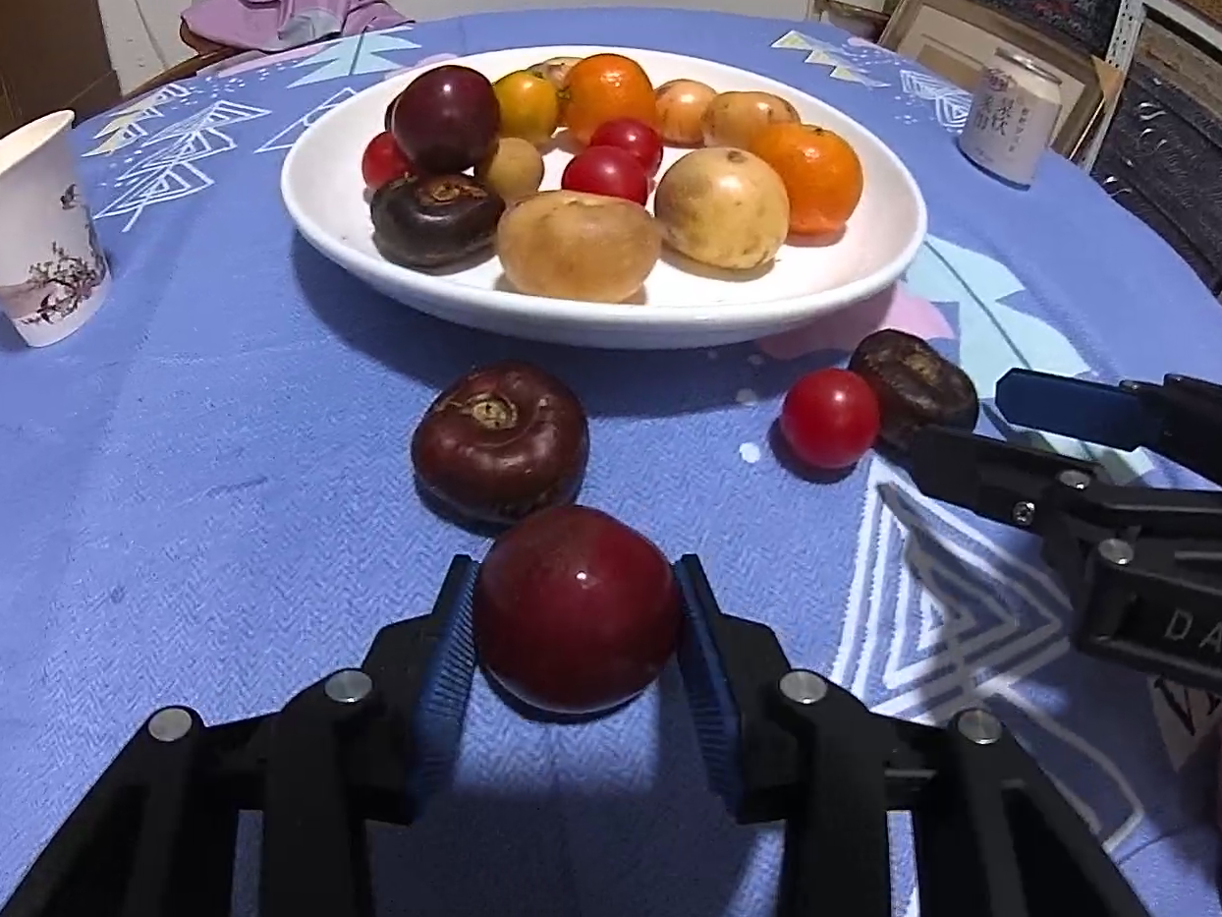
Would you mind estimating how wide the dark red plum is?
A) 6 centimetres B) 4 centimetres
B
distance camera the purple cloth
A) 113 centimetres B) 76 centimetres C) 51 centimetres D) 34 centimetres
B
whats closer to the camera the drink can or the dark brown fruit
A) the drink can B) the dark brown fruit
B
